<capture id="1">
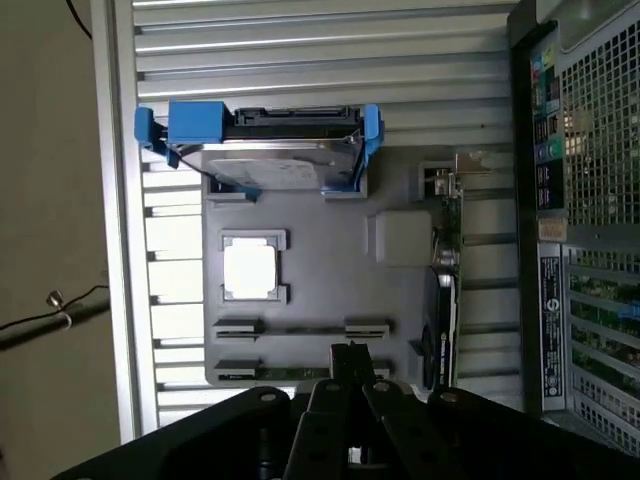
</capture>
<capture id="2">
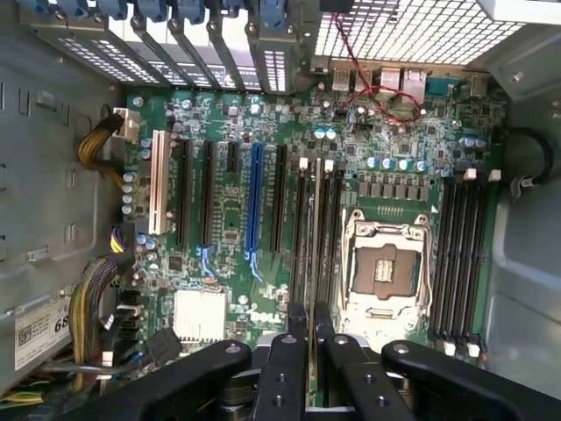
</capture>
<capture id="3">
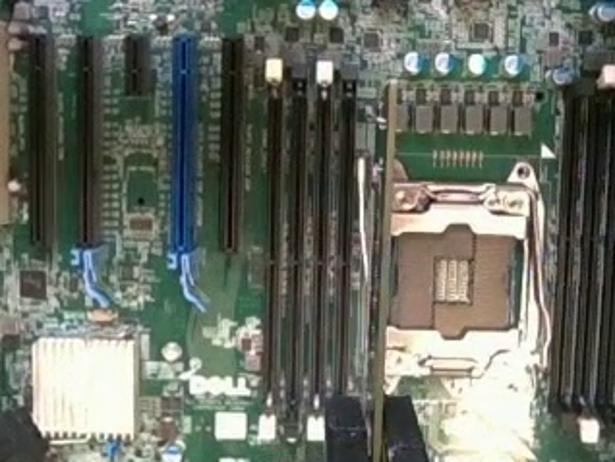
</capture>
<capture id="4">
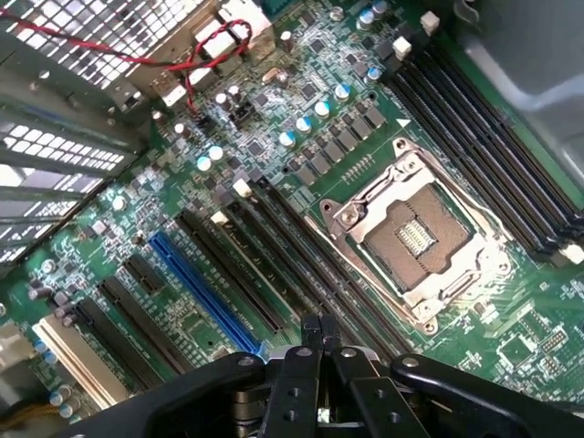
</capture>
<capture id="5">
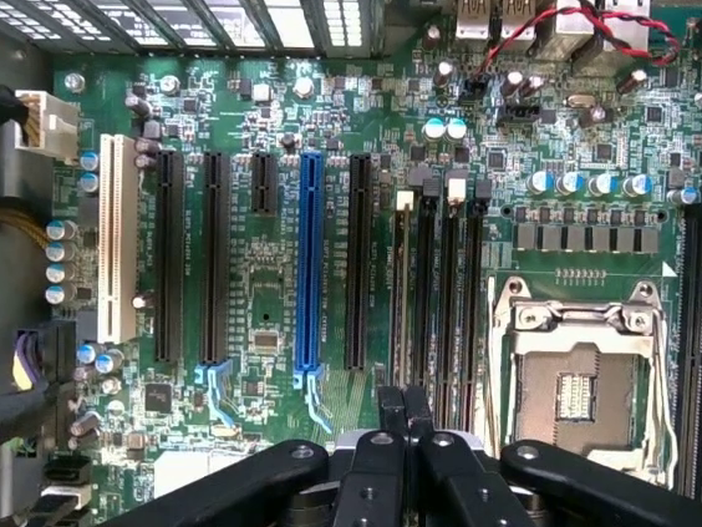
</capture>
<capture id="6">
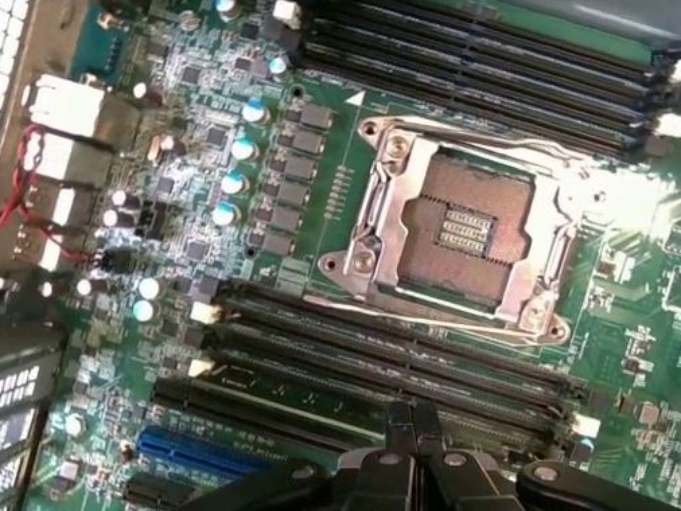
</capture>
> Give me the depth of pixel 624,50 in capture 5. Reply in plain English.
It's about 6.7 inches away.
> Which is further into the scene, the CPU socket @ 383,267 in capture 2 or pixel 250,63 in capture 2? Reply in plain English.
The CPU socket @ 383,267 in capture 2.
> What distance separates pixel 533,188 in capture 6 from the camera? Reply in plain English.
7.9 inches, roughly.
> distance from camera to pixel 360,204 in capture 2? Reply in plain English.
About 11.6 inches from the camera.
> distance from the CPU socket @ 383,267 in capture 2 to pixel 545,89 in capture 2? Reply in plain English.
They're about 6.6 inches apart.
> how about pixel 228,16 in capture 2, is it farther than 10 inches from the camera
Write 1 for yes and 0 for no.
0
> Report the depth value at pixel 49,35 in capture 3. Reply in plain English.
It's about 12.3 inches away.
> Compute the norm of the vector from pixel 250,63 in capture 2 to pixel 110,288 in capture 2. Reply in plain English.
My estimate is 8.7 inches.
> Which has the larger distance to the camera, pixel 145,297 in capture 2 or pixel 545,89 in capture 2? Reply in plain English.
Pixel 145,297 in capture 2 sits farther back.
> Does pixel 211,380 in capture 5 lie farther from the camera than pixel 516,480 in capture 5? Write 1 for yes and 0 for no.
1
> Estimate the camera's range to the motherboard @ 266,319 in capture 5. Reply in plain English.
Its depth is about 8.4 inches.
